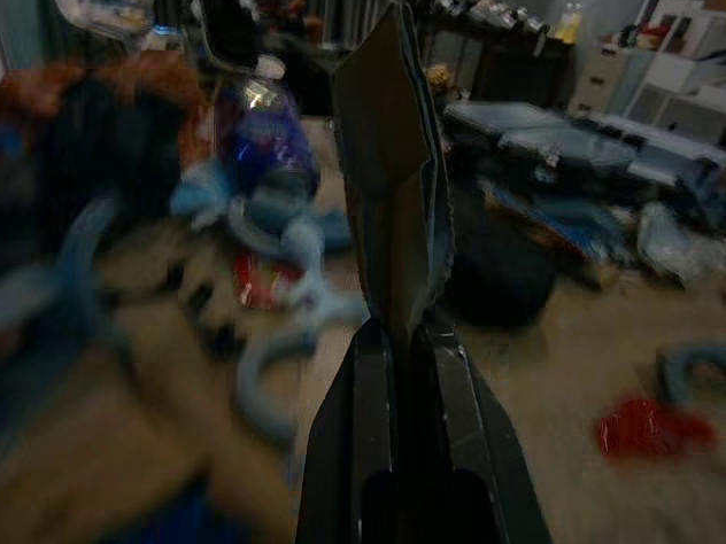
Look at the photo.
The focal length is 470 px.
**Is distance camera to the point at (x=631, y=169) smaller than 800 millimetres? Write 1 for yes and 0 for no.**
1

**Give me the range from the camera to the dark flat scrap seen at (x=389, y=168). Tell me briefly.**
Somewhere near 103 millimetres.

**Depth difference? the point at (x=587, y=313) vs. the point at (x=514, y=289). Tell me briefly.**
Estimated 44 millimetres.

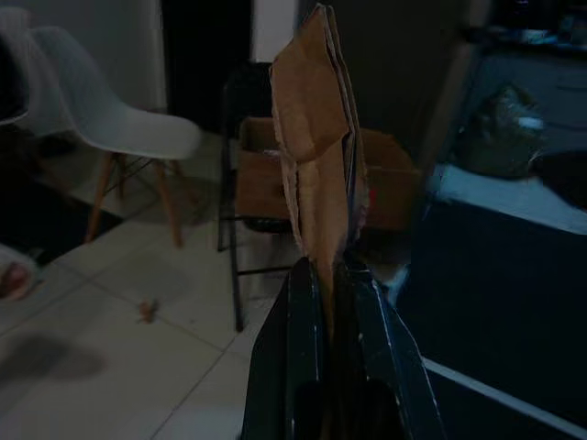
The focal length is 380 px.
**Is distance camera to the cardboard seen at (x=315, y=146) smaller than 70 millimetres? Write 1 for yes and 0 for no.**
0

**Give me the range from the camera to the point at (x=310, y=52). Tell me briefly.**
Somewhere near 118 millimetres.

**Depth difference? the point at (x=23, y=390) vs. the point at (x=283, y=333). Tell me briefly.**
Estimated 805 millimetres.

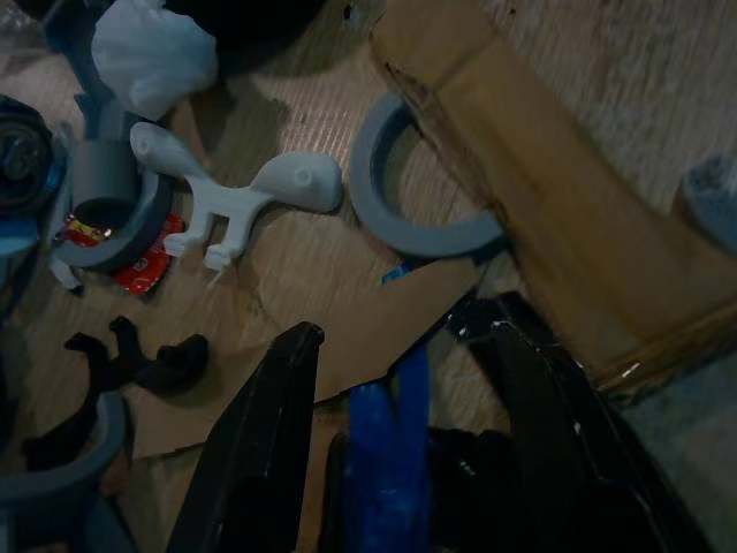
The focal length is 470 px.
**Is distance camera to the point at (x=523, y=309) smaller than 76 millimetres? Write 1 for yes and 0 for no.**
0

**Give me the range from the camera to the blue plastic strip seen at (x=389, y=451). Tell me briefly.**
Somewhere near 123 millimetres.

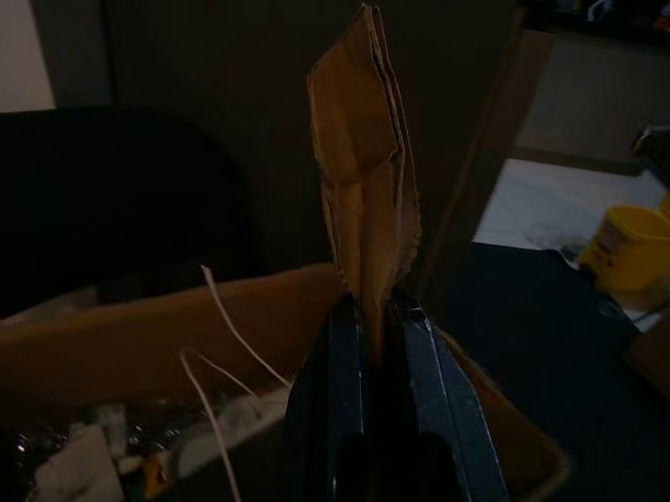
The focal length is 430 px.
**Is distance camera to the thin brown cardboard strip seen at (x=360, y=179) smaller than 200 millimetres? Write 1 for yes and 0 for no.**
1

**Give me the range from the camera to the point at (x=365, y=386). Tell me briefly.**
Somewhere near 74 millimetres.

